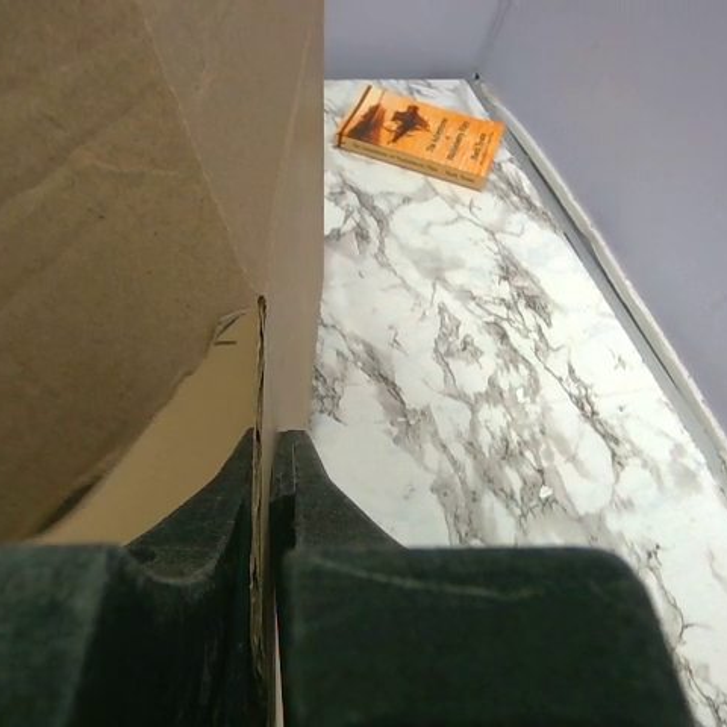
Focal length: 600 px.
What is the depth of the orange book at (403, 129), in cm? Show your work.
Actual span ≈ 17.1 cm
Edge pixels: (349, 113), (492, 157)
Span in the image = sqrt((492 - 349)^2 + (157 - 113)^2) = 150 px
Distance = focal length * actual span / span in the image = 600 * 17.1 / 150 = 68.4 cm
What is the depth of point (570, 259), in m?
0.599
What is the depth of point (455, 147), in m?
0.667
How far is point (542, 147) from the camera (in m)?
0.716
